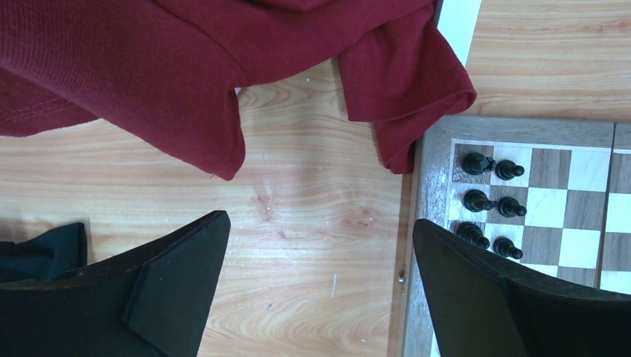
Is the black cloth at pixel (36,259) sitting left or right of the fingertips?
Left.
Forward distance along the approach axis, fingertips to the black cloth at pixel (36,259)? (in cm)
4.3 cm.
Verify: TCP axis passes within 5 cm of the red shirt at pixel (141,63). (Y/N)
N.
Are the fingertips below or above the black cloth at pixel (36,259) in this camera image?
Above.
